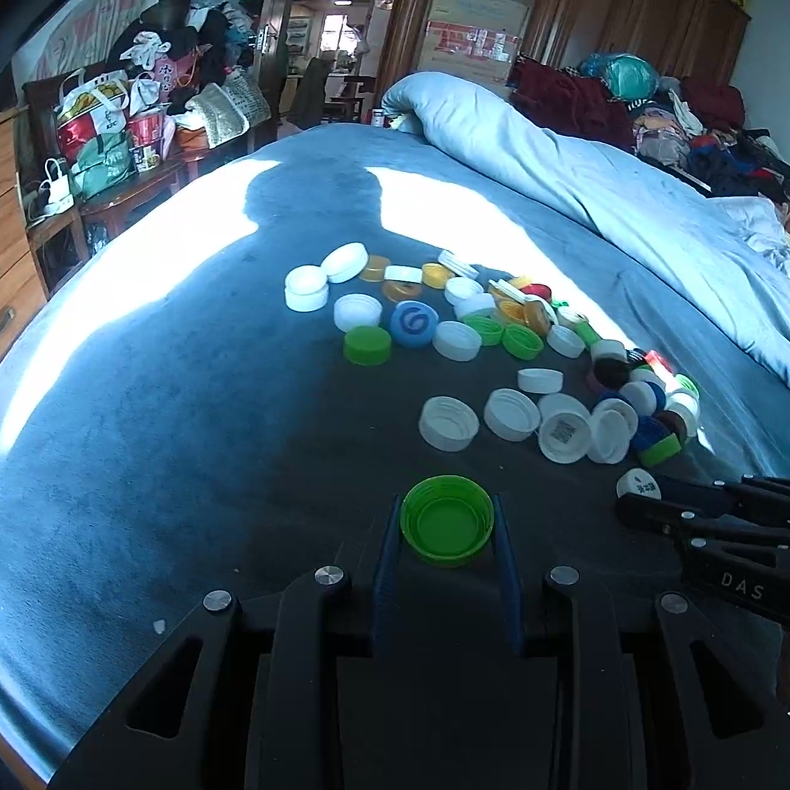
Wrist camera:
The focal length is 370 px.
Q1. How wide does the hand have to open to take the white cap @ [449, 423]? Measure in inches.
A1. Close to 1.2 in.

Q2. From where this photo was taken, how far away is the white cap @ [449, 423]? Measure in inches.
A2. 7.5 in from the camera.

